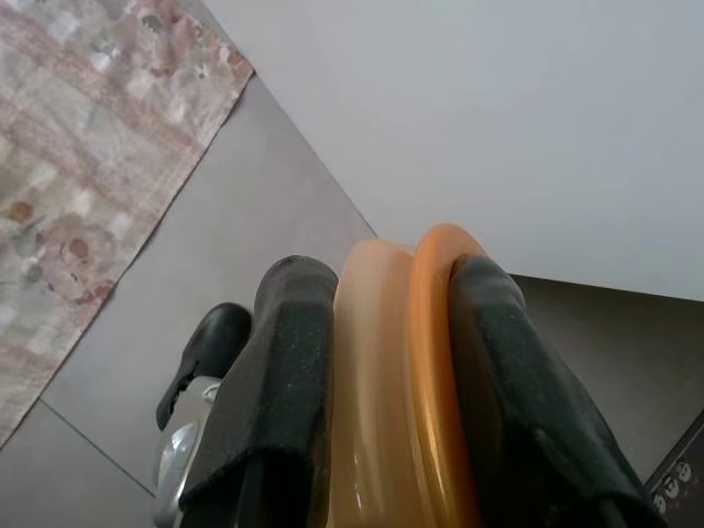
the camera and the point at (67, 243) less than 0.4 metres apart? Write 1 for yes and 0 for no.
0
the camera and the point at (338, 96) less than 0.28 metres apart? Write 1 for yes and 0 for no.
0
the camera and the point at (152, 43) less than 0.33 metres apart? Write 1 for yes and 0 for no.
0
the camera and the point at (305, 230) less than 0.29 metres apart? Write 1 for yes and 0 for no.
0
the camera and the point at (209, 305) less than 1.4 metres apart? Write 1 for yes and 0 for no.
1
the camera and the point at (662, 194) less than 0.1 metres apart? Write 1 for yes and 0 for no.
0
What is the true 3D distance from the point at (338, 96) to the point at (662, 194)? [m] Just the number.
0.334
